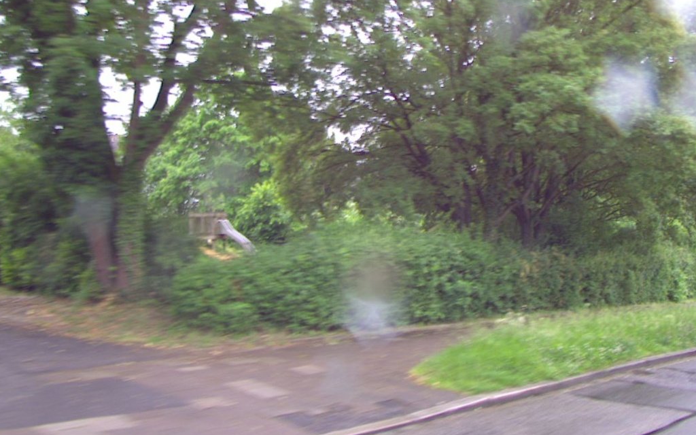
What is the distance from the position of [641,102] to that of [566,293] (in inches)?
222

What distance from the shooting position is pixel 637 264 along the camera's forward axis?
23.6m

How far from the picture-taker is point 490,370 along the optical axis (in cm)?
846

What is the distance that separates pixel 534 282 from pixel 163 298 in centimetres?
970

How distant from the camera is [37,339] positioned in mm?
10339

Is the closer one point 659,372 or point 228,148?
point 659,372

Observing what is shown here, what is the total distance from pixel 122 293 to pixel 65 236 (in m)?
3.04

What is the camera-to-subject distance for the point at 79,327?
1123cm

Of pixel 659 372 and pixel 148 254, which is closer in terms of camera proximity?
pixel 659 372

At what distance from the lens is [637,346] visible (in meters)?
11.3

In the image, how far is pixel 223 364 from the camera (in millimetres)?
8670

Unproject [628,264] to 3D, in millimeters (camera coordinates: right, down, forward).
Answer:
(9119, 1517, 23148)

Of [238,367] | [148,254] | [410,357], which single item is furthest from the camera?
[148,254]

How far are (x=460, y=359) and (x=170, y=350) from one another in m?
4.17

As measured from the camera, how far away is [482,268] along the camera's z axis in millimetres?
15212

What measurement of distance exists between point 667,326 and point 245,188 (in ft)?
112

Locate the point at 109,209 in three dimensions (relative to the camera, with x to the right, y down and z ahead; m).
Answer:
(-4.57, -0.15, 12.55)

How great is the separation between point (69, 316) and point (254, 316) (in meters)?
3.85

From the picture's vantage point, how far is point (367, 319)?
12.2 meters

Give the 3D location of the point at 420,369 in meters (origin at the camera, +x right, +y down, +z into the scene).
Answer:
(0.91, 1.88, 8.68)

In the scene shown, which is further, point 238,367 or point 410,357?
point 410,357

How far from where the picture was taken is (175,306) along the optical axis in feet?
36.3

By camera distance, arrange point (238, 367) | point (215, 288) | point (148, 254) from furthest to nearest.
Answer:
point (148, 254) > point (215, 288) > point (238, 367)
